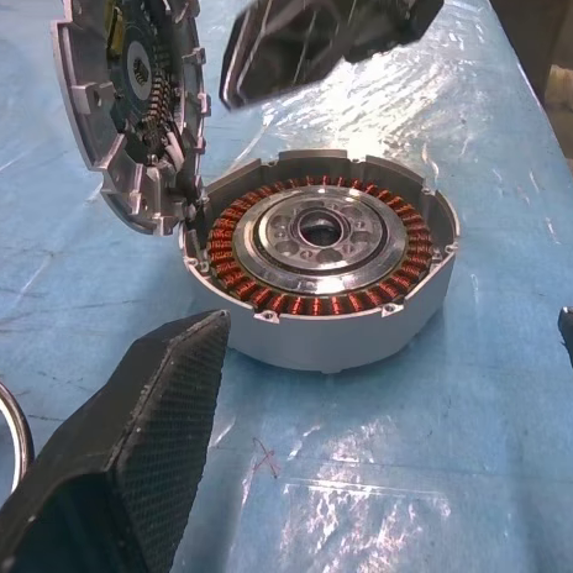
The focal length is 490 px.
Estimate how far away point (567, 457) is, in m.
0.136
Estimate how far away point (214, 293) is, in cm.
14.0
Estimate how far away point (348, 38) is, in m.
0.148
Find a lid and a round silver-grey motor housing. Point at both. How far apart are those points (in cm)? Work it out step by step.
Lid: pixel (130, 57), depth: about 12.8 cm
Round silver-grey motor housing: pixel (324, 242), depth: about 16.8 cm
Difference across the image: about 6.9 cm
Depth difference = 16.8 - 12.8 = 4.0 cm
Distance = sqrt(difference across the image^2 + depth difference^2) = sqrt(6.9^2 + 4.0^2) = 8.0 cm
